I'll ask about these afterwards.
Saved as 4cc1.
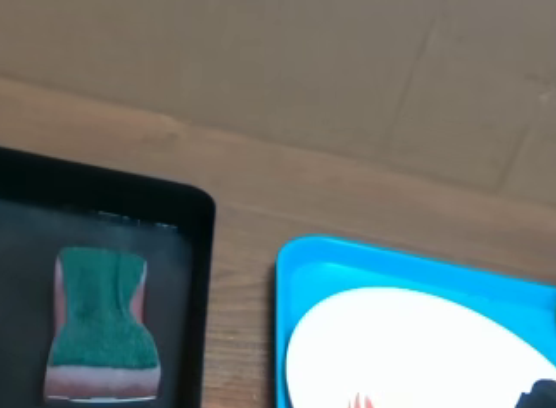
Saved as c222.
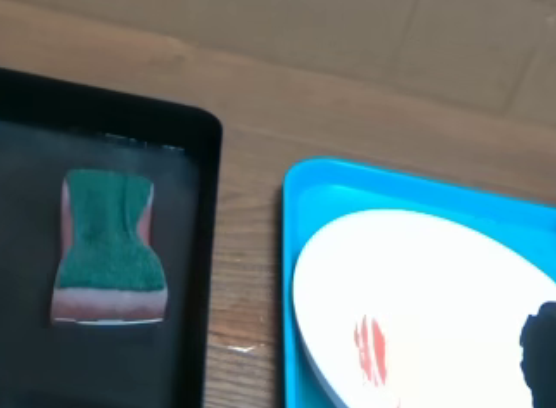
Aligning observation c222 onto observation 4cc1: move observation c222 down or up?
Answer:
down
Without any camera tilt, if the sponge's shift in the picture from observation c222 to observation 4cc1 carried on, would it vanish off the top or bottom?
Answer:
bottom
